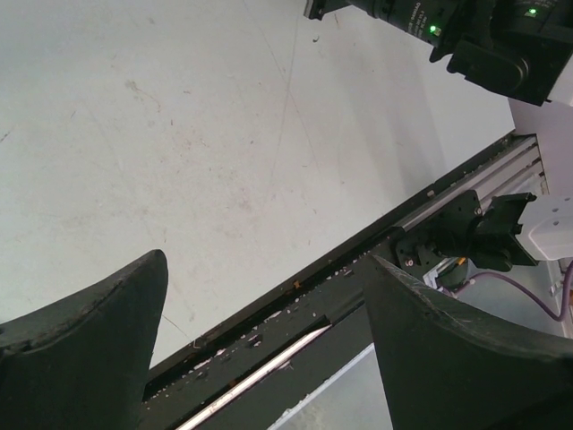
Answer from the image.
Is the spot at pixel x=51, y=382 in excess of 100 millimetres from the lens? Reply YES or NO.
NO
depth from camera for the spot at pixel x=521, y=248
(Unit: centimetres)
46.3 centimetres
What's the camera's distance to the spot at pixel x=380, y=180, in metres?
0.548 metres
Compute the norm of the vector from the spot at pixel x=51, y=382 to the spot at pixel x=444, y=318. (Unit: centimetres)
8.1 centimetres
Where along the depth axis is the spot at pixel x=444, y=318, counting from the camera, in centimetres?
8.6 centimetres
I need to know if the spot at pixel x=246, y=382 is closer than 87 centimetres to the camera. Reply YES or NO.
YES
